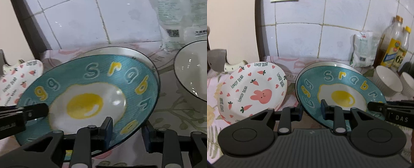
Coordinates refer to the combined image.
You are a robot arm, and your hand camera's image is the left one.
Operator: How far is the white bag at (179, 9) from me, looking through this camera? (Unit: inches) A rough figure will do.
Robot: about 9 inches
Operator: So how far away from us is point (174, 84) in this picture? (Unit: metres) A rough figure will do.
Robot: about 0.23 metres
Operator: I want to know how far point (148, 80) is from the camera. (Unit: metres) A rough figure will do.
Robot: about 0.18 metres
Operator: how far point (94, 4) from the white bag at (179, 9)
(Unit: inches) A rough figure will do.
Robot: about 7 inches
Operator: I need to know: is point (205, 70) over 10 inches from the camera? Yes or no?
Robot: no
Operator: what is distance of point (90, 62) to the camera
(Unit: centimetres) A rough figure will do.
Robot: about 25 centimetres
